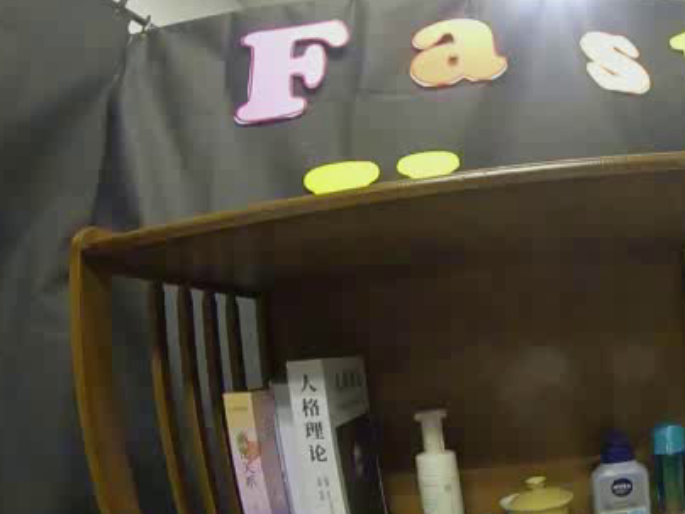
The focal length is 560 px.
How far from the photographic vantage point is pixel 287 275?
59.6cm

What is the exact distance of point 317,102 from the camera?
48.49 inches

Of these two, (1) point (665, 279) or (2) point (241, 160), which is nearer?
(1) point (665, 279)

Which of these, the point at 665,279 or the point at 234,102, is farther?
the point at 234,102

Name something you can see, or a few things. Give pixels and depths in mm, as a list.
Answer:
- countertop stand books (297, 458): 487 mm
- lidded tea cup (538, 511): 481 mm
- small white bottle (621, 492): 463 mm
- white pump bottle (439, 482): 514 mm

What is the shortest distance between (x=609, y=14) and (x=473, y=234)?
4.249 ft

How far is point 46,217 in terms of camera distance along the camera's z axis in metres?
1.019

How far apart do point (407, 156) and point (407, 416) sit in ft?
2.253

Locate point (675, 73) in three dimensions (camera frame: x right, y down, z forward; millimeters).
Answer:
(823, -594, 1206)

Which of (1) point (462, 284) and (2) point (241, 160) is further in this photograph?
(2) point (241, 160)

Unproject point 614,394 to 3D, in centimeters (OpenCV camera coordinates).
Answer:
(31.3, 18.2, 57.2)

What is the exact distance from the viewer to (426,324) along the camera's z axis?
65.9 cm

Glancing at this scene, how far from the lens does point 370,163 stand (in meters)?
1.149

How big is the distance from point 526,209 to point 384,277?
0.959ft

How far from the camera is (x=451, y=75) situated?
1.231 metres

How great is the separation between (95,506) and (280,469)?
576mm

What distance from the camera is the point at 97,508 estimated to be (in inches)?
32.49

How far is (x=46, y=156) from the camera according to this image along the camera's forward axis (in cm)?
105.4
